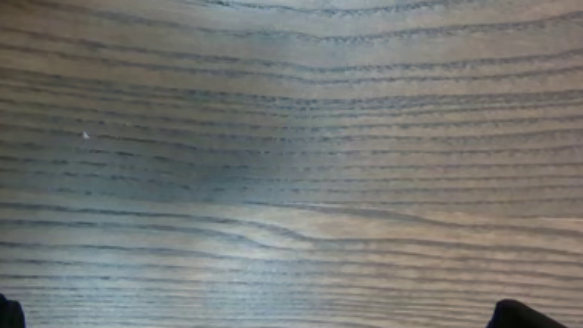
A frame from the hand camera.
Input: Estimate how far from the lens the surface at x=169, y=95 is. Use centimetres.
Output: 15.4 cm.
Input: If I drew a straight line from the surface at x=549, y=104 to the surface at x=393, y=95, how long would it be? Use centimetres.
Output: 6.3 cm.
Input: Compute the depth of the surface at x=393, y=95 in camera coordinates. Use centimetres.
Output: 17.4 cm.
